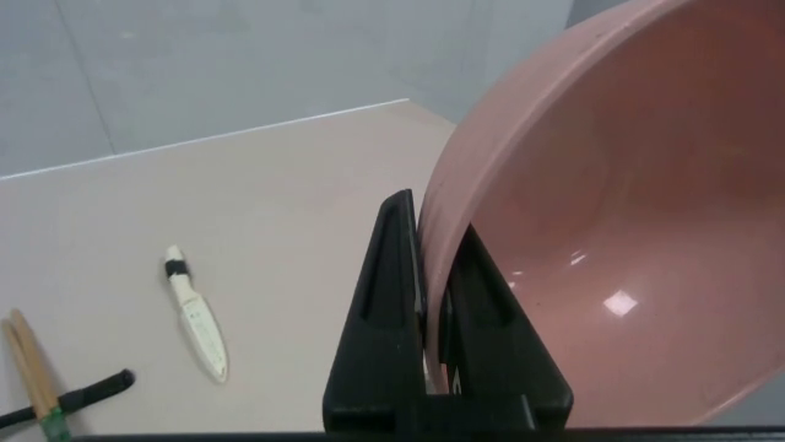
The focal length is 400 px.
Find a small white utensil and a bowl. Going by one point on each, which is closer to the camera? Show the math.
Small white utensil: pixel (196, 322), depth ≈ 40.3 cm
Bowl: pixel (613, 210), depth ≈ 15.1 cm
Depths: 15.1 < 40.3
Closer: bowl
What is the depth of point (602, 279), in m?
0.155
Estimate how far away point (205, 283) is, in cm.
45.8
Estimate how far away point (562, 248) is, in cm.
15.4
